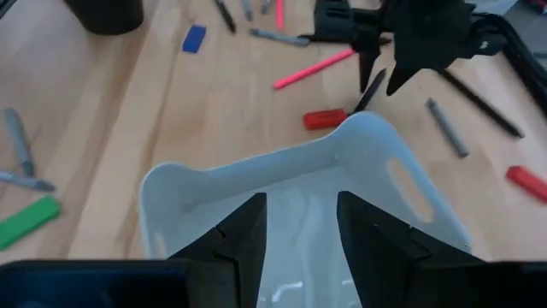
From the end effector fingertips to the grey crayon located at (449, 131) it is 11.9 inches.
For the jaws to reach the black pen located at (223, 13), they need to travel 3.4 inches to the left, 4.3 inches up and 14.1 inches forward.
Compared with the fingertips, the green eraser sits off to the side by 8.2 inches to the left.
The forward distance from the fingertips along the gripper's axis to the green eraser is 4.1 inches.
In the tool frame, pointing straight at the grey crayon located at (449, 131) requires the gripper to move down.
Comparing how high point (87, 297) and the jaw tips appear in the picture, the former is lower.
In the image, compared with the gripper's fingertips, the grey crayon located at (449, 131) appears higher.
